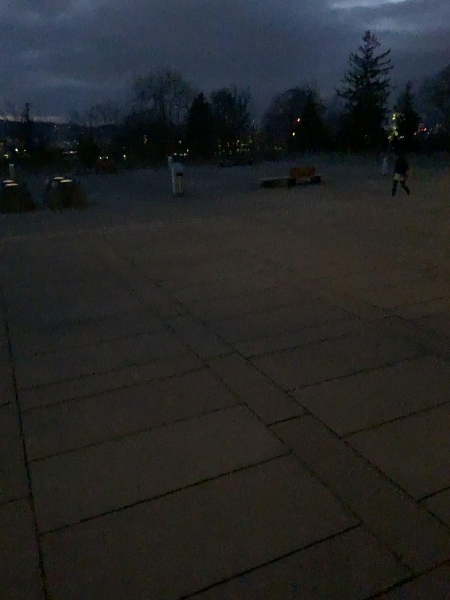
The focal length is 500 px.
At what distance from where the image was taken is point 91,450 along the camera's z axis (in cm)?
350

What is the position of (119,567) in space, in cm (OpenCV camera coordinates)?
(-54, 141, 257)

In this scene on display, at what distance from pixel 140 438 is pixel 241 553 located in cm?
126

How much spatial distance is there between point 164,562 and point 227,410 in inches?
59.3

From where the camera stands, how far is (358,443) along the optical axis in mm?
3502

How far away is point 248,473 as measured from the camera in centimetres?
323

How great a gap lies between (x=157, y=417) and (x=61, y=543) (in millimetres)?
1308

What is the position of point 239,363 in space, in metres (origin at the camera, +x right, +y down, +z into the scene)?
(0.14, 0.67, 4.77)

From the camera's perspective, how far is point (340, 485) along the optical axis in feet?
10.2

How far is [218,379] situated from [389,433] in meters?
1.55

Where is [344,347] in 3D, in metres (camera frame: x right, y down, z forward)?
(1.19, 0.53, 4.94)

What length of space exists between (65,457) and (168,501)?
2.87 ft

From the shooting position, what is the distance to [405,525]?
2770 millimetres

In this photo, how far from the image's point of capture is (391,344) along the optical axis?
4.93m

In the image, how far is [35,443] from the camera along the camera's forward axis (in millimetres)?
3602

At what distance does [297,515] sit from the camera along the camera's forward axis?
9.40ft

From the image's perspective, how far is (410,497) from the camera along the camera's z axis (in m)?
2.97
